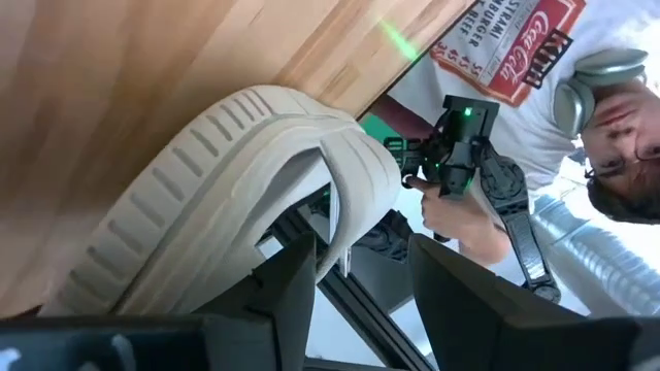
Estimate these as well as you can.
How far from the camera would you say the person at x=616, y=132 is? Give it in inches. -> It's 18.4 in away.
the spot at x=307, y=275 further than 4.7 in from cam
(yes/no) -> No.
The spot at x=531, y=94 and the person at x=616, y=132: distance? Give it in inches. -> Approximately 5.2 in.
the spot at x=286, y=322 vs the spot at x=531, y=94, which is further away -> The spot at x=531, y=94 is further away.
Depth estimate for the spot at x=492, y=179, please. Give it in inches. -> Estimated at 17.0 in.
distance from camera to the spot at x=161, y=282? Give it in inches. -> Close to 3.1 in.
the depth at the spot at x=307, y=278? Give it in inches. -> It's roughly 3.3 in from the lens.
